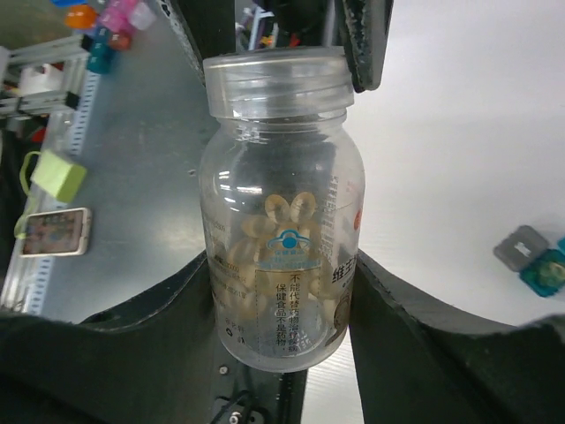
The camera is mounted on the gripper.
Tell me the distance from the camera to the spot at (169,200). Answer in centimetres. 52.1 centimeters
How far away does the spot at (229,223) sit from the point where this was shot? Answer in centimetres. 9.2 centimeters
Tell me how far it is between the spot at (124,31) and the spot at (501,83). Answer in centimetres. 62.9 centimeters
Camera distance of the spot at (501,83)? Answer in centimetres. 36.5 centimeters
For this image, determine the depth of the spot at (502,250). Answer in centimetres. 31.5 centimeters
